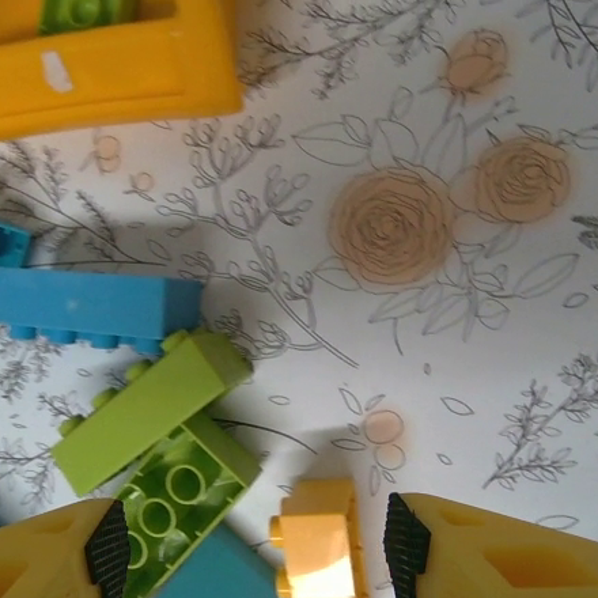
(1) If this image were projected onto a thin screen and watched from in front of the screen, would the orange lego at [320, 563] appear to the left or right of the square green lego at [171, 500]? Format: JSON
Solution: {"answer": "right"}
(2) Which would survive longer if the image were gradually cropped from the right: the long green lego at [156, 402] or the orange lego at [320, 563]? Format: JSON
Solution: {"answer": "the long green lego"}
